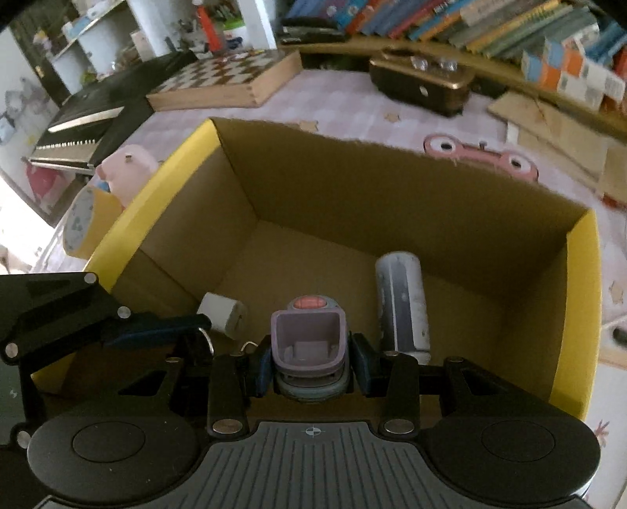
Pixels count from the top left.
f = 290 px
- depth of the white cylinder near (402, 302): 17.7 cm
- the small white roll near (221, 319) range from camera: 20.3 cm
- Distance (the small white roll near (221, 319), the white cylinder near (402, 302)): 12.5 cm
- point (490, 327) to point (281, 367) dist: 16.4 cm
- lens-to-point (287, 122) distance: 35.2 cm
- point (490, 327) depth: 18.8 cm
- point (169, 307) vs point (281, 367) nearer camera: Point (281, 367)
